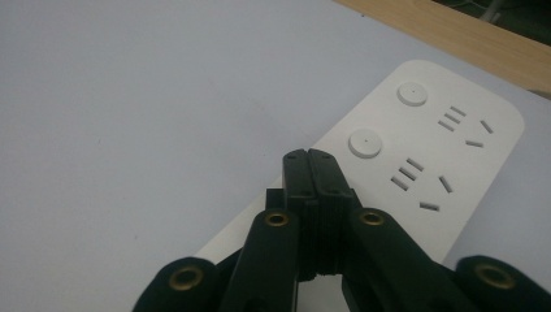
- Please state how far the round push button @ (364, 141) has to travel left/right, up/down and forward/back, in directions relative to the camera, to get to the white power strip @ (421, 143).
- Right 27 mm, down 1 mm, forward 2 mm.
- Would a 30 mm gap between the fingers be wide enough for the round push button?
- Yes.
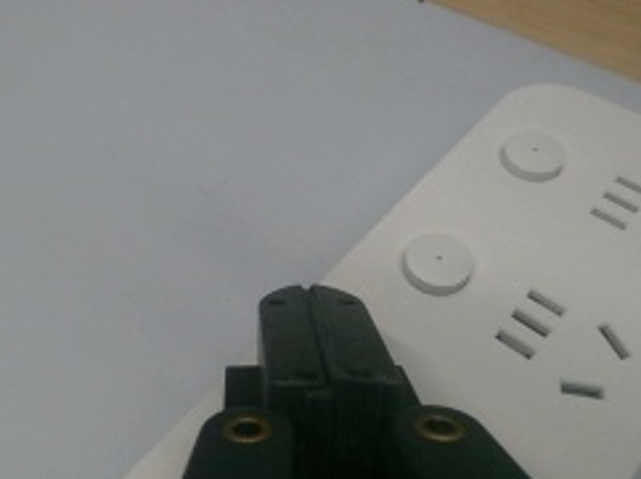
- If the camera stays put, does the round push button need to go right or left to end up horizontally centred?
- Left.
